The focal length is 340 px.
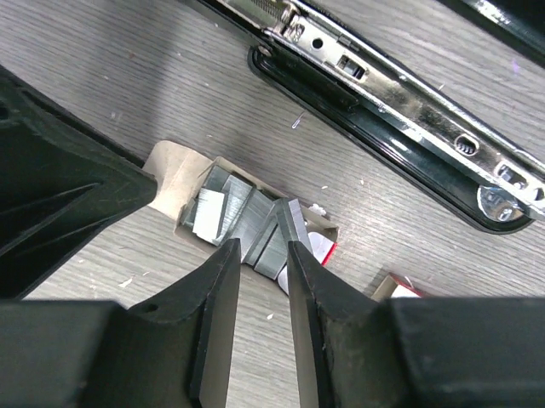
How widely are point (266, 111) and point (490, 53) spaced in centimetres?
10.5

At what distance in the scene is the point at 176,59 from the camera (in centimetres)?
15.2

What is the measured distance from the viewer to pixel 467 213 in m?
0.161

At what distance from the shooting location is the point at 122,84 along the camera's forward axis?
0.154 m

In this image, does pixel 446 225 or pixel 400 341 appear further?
pixel 446 225

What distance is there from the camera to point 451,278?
0.176 m

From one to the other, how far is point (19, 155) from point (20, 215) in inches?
0.83

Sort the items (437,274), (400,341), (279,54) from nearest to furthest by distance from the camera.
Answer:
(400,341) → (279,54) → (437,274)

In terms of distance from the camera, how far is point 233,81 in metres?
0.154

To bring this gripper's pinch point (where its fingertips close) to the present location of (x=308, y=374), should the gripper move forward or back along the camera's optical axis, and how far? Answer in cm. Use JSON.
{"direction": "back", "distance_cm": 7.3}

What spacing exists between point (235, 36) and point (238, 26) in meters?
0.021

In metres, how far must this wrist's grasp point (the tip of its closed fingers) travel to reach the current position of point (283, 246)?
0.016

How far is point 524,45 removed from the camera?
150 mm

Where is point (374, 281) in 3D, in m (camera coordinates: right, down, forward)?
(0.056, 0.039, 0.176)

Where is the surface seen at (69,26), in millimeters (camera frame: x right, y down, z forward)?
(-89, -82, 149)

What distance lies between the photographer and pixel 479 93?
0.155 metres

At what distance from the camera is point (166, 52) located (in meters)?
0.151

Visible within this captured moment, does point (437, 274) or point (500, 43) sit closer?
point (500, 43)

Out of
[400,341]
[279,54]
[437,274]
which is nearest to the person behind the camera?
[400,341]

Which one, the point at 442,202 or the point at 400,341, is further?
the point at 442,202

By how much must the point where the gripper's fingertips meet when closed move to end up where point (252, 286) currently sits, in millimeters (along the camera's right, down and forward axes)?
(-6, 24, 27)

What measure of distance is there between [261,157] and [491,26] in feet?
0.389

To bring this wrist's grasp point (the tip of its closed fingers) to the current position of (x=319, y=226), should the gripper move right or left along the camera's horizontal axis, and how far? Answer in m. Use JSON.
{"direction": "right", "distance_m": 0.028}

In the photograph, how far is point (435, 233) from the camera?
17.0 centimetres

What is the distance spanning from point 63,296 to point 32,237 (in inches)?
3.37

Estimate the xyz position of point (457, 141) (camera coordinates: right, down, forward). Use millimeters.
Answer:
(76, -27, 132)

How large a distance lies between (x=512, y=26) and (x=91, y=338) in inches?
7.66
